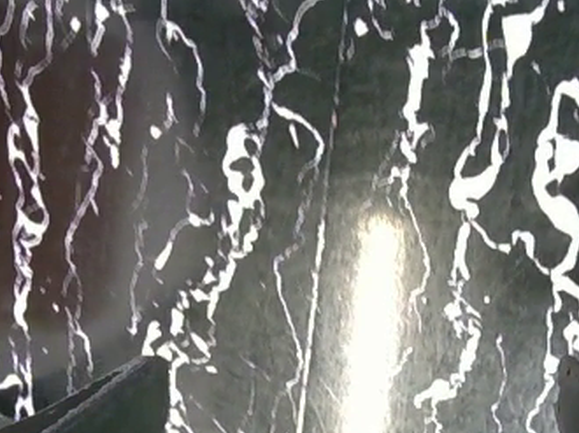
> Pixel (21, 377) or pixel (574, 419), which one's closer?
Pixel (574, 419)
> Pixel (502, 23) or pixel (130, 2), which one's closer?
Pixel (502, 23)
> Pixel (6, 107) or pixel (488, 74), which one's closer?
Pixel (488, 74)
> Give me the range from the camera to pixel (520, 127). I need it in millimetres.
320 mm
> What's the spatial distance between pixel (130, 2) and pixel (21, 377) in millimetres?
249 mm
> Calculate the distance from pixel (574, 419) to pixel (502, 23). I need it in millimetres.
240 mm
